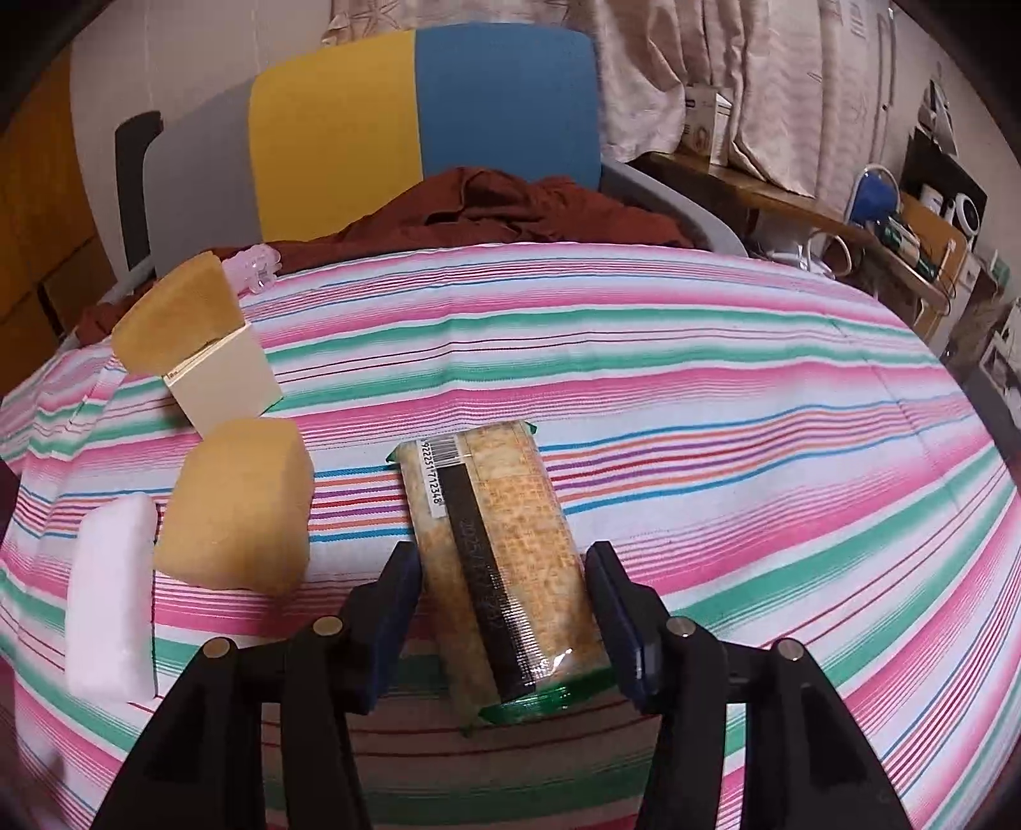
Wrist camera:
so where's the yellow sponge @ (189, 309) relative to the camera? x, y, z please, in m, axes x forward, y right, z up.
(0.120, -0.132, 0.058)

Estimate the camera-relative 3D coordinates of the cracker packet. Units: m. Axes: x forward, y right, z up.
(0.094, 0.005, -0.052)

